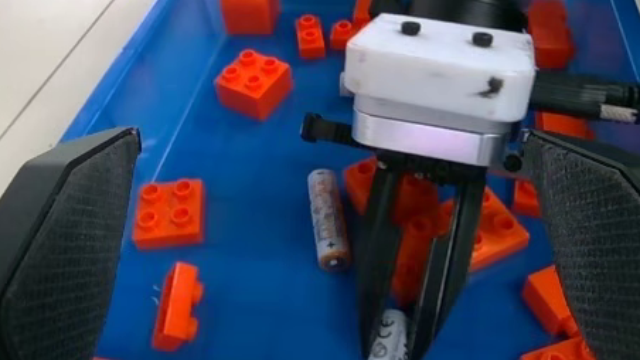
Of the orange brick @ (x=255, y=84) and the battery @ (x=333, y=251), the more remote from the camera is the orange brick.
